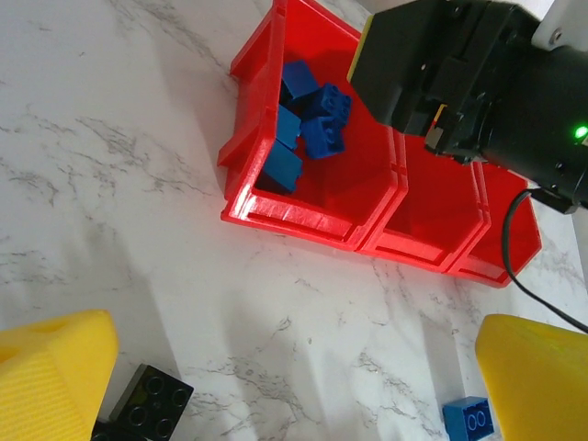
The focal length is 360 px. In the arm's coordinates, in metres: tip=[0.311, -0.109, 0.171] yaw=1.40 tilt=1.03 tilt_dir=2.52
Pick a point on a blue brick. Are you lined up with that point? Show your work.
Blue brick: at (329, 103)
Where the gripper would land if lowered straight down: (142, 342)
Error right in the image ≈ 0.113 m
Error up in the image ≈ 0.199 m
Image right, in the arm's axes = (cos(yaw), sin(yaw)) = (cos(1.40), sin(1.40)) = (0.170, 0.985)
Image up, in the arm's axes = (-sin(yaw), cos(yaw)) = (-0.985, 0.170)
Move = error right * image right + error up * image up = 0.113 * (0.170, 0.985) + 0.199 * (-0.985, 0.170) = (-0.177, 0.145) m
Target = tip + move = (0.311, -0.109) + (-0.177, 0.145) = (0.134, 0.036) m
Length of the move = sqrt((-0.177)^2 + 0.145^2) = 0.229 m
Lined up (within 0.02 m)? 0.229 >= 0.02, so no
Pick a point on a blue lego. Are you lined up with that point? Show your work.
Blue lego: at (469, 418)
Where the gripper would land if lowered straight down: (142, 342)
Error right in the image ≈ 0.300 m
Error up in the image ≈ -0.060 m
Image right, in the arm's axes = (cos(yaw), sin(yaw)) = (cos(1.40), sin(1.40)) = (0.170, 0.985)
Image up, in the arm's axes = (-sin(yaw), cos(yaw)) = (-0.985, 0.170)
Move = error right * image right + error up * image up = 0.300 * (0.170, 0.985) + (-0.060) * (-0.985, 0.170) = (0.110, 0.285) m
Target = tip + move = (0.311, -0.109) + (0.110, 0.285) = (0.421, 0.176) m
Length of the move = sqrt(0.110^2 + 0.285^2) = 0.305 m
Lined up (within 0.02 m)? 0.305 >= 0.02, so no
